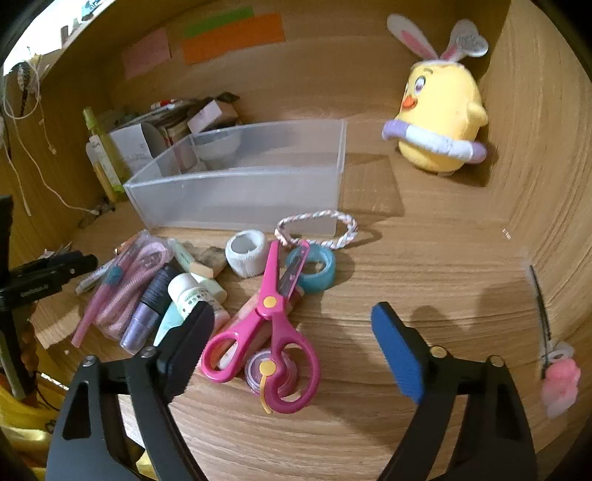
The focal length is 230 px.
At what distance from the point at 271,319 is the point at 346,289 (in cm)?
6.7

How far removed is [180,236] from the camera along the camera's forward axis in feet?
0.841

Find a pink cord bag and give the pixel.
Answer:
(129,281)

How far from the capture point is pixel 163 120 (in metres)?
0.305

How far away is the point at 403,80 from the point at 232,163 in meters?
0.340

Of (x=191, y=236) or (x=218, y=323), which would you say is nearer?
(x=218, y=323)

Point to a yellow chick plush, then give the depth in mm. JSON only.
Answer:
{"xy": [440, 118], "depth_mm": 205}

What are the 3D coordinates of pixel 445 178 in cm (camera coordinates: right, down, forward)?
(22.9, -10.0, 27.5)

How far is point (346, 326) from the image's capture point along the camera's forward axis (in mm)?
153

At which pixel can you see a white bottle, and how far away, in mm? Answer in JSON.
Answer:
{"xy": [192, 292], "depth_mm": 151}

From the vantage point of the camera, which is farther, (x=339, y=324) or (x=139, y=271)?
(x=139, y=271)

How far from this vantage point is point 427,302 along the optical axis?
154mm

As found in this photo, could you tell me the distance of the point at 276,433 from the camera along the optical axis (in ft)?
0.342

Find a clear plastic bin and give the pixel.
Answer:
(241, 185)

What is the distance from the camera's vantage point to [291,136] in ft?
0.984

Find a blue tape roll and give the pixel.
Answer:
[315, 270]

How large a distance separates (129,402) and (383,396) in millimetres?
191

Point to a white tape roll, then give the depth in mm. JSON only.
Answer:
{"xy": [246, 255], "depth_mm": 183}

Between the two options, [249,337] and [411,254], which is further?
[411,254]

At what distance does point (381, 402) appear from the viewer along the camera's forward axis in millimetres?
110

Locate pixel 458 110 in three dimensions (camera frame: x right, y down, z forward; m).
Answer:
(0.203, -0.165, 0.186)

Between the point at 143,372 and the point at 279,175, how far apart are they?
16.3 cm

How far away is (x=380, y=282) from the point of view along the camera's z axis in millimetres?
175
